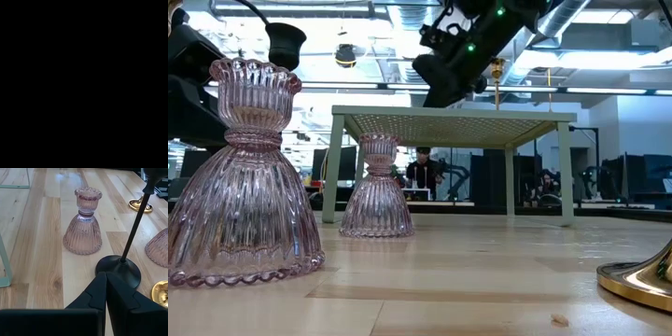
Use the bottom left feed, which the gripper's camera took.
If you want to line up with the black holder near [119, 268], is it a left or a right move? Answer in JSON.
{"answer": "right"}
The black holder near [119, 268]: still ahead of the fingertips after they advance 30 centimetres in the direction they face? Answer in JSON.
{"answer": false}
